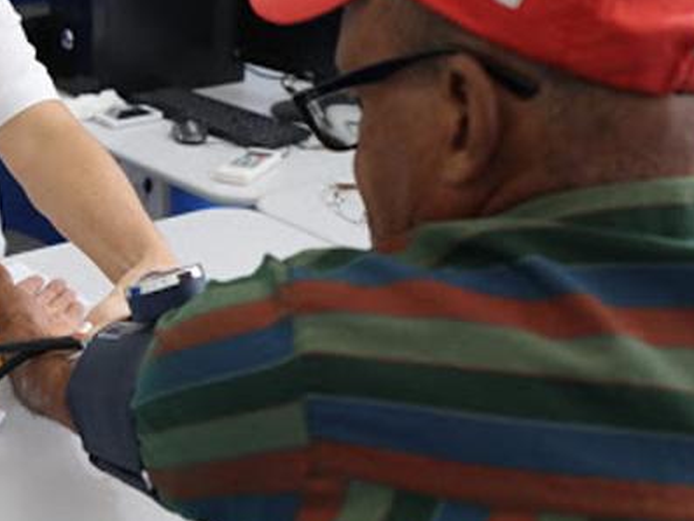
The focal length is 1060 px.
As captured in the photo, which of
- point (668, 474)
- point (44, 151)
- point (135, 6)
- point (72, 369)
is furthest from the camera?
point (135, 6)

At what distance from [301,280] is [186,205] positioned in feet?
6.12

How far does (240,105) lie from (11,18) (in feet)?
3.36

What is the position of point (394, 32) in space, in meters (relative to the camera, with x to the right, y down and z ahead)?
(0.03, -0.13, 0.61)

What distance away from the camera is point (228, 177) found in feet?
6.29

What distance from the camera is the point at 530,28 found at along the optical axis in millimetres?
564

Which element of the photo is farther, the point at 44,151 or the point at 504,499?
the point at 44,151

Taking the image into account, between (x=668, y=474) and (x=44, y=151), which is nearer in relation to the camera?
(x=668, y=474)

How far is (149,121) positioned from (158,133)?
0.28 feet

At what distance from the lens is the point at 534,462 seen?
527mm

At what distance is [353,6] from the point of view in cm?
64

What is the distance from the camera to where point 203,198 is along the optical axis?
75.6 inches

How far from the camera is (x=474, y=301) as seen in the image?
558mm

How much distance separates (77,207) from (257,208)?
0.55 m

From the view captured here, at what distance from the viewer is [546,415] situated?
0.53 meters

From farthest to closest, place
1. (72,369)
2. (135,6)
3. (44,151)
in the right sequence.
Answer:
(135,6)
(44,151)
(72,369)

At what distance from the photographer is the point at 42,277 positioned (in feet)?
4.11

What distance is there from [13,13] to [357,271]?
1002 mm

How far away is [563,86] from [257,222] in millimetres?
1040

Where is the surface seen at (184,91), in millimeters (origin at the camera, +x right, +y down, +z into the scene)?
(-374, -389, 2417)

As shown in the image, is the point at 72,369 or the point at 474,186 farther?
the point at 72,369

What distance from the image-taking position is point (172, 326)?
2.04ft

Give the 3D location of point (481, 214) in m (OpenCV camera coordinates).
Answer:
(0.08, -0.03, 0.62)
